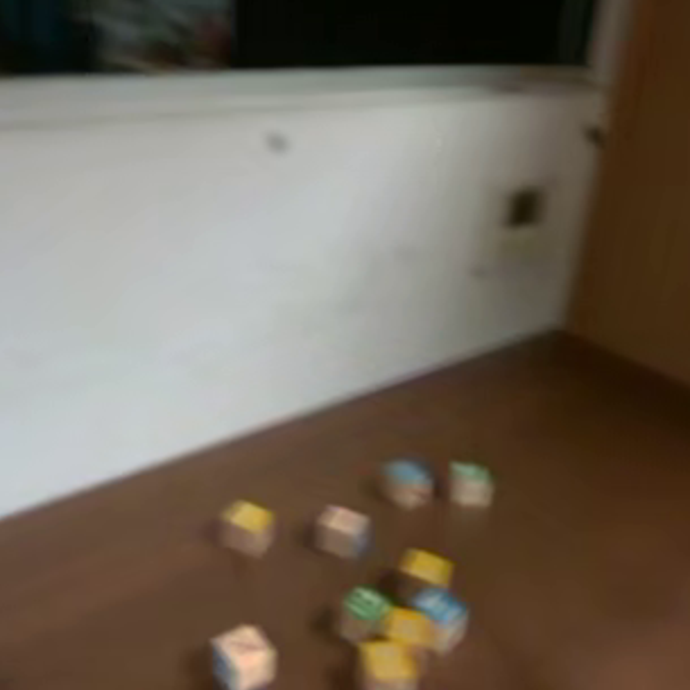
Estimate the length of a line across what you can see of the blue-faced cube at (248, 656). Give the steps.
Physical span ≈ 4.6 cm
Endpoints: (216, 673), (271, 646)
Span in the image = √((271 − 216)² + (673 − 646)²) = 61 px
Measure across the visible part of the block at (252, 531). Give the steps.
Physical span ≈ 5.0 cm
Endpoints: (222, 516), (270, 540)
Span in the image = √((270 − 222)² + (540 − 516)²) = 54 px
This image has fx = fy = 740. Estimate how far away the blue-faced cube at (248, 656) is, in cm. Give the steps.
Distance = focal length × physical span / span in the image = 740 × 4.6 / 61 = 55.8 cm
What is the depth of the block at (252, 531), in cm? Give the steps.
Distance = focal length × physical span / span in the image = 740 × 5.0 / 54 = 68.5 cm
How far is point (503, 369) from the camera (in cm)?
104.1
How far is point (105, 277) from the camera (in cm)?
65.4
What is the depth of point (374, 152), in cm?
78.7
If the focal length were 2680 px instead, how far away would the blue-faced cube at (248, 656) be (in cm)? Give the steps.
Distance = focal length × physical span / span in the image = 2680 × 4.6 / 61 = 202.1 cm
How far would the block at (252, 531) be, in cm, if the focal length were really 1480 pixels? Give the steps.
Distance = focal length × physical span / span in the image = 1480 × 5.0 / 54 = 137.0 cm
